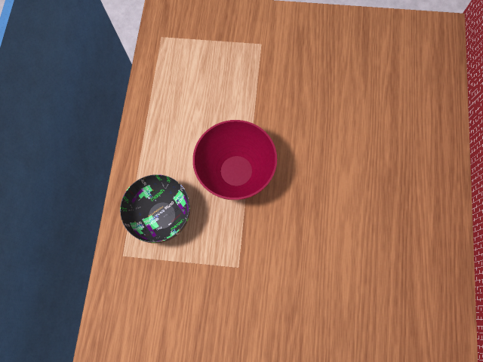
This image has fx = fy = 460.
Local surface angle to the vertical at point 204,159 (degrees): 31°
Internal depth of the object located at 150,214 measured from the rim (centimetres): 8.8 cm
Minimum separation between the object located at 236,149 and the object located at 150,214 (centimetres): 4.1 cm
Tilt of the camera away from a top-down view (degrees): 17°
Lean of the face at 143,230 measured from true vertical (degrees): 42°
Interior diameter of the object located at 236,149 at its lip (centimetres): 19.9 cm
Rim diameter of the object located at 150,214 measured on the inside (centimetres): 16.6 cm
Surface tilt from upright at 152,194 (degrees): 46°
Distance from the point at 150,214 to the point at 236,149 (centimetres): 28.3 cm
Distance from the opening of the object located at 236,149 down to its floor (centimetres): 9.7 cm
